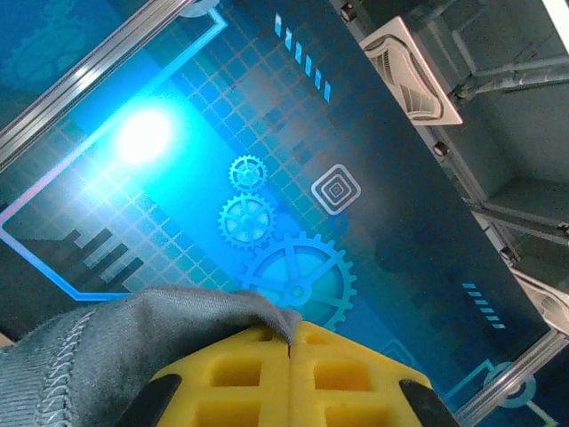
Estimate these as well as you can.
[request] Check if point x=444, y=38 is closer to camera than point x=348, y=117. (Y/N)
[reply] N
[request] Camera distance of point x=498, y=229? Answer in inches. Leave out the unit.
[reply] 113.7
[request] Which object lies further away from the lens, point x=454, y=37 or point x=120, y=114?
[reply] point x=454, y=37
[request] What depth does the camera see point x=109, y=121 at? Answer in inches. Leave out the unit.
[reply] 25.8
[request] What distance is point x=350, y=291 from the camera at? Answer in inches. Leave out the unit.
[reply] 32.5
